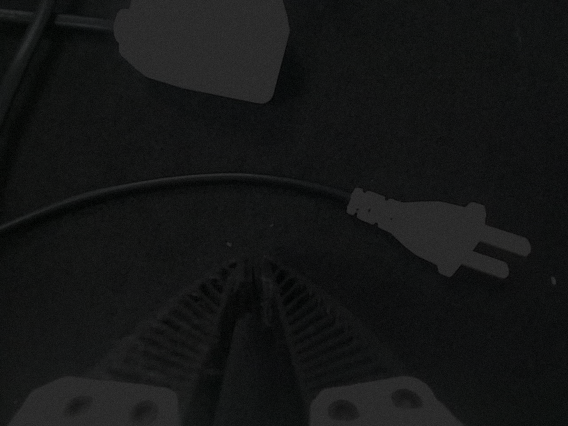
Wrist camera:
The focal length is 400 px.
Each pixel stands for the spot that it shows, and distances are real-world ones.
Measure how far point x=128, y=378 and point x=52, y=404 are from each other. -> 0.014 meters
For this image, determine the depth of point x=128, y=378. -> 0.080 meters
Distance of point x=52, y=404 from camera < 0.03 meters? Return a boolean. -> false
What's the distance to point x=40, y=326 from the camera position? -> 0.133 meters
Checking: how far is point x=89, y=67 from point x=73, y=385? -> 0.106 meters
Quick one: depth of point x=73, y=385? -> 0.074 meters
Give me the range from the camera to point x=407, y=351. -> 0.129 meters
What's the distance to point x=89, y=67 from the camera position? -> 0.138 meters
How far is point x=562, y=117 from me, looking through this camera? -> 0.131 meters
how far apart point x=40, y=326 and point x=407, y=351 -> 0.120 meters
